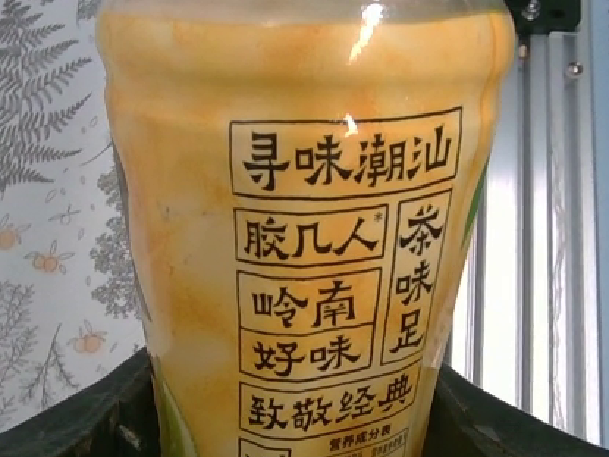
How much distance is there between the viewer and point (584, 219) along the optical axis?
37.4 centimetres

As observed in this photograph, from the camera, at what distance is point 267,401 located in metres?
0.08

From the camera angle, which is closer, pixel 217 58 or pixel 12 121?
pixel 217 58

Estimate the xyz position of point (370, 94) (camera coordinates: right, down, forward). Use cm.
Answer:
(0.7, -1.4, 6.3)

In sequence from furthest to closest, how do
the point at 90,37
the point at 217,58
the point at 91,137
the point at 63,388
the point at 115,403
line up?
the point at 90,37, the point at 91,137, the point at 63,388, the point at 115,403, the point at 217,58

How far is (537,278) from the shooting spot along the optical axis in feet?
1.19

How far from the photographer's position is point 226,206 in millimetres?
68

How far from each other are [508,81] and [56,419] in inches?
15.43

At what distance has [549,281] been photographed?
36.1 cm

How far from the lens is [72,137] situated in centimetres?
39.9

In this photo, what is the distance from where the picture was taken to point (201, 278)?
2.92 inches

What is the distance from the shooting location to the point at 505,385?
13.38 inches

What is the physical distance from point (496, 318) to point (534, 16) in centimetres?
21.2

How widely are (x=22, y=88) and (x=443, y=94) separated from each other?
16.44 inches

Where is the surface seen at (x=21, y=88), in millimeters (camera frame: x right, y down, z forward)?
(-203, -100, 413)

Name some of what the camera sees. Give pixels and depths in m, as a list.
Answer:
- bottle (305,218): 0.067 m

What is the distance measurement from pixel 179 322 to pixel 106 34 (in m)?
0.04

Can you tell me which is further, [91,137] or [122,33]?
[91,137]
